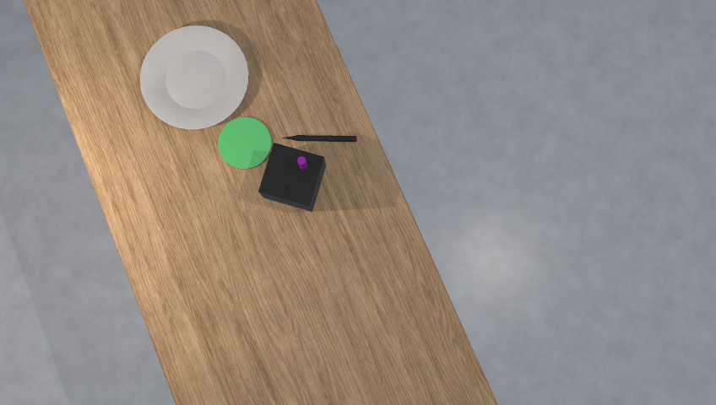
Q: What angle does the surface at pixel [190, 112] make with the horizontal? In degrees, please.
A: 20 degrees
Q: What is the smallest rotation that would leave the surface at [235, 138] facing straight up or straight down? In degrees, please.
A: 0 degrees
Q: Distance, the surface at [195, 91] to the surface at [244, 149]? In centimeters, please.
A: 14.5 cm
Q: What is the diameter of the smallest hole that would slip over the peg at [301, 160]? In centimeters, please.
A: 1.4 cm
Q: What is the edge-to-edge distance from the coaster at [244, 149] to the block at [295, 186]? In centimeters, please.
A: 1.6 cm
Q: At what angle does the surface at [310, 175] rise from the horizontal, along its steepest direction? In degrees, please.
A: 0 degrees
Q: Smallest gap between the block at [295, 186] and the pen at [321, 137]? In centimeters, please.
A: 2.6 cm
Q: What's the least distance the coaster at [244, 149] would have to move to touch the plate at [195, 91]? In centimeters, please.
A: 1.4 cm
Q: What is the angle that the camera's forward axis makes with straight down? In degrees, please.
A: 8 degrees
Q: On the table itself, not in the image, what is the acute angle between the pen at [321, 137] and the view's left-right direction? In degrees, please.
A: 1 degree
